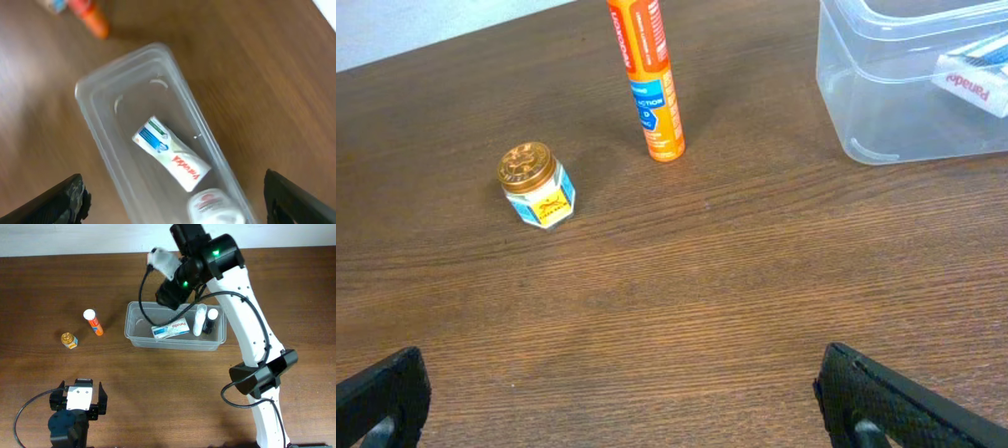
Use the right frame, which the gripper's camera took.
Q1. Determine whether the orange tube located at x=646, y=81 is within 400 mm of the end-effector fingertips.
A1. Yes.

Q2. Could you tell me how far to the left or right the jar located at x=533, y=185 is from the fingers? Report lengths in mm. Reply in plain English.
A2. The horizontal offset in the image from the tool tip to the jar located at x=533, y=185 is 60 mm to the left.

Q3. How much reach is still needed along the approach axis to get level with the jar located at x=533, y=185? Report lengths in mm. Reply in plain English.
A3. Along the tool axis, the jar located at x=533, y=185 sits beyond the tool tip by 176 mm.

